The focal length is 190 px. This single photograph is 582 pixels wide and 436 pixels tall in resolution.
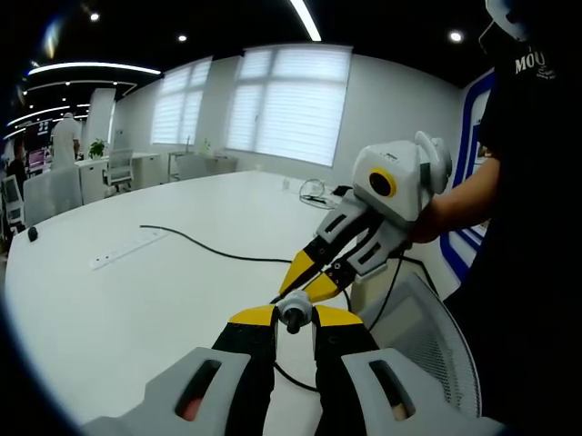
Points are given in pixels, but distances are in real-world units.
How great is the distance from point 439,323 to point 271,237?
0.570 meters

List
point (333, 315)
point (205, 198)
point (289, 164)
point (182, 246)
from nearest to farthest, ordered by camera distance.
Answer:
1. point (333, 315)
2. point (182, 246)
3. point (205, 198)
4. point (289, 164)

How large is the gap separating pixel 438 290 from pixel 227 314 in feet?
6.845

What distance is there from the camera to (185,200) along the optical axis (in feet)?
2.795

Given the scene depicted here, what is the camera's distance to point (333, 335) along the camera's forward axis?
0.242 ft

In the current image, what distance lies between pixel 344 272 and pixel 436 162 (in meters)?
0.127

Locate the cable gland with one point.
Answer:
[293, 312]

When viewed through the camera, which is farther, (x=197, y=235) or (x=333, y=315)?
(x=197, y=235)

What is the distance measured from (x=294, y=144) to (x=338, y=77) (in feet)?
3.712

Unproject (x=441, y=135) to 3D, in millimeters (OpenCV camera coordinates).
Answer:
(1776, -1020, 1635)

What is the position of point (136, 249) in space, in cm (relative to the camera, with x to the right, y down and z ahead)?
(-45.0, 8.3, 41.3)

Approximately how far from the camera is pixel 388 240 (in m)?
0.166

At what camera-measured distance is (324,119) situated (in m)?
2.185

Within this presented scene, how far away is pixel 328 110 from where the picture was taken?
2129mm

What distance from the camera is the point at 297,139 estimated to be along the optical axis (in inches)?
93.43

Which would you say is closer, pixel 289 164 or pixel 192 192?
pixel 192 192

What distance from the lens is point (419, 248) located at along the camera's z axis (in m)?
2.092

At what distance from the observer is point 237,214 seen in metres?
0.804
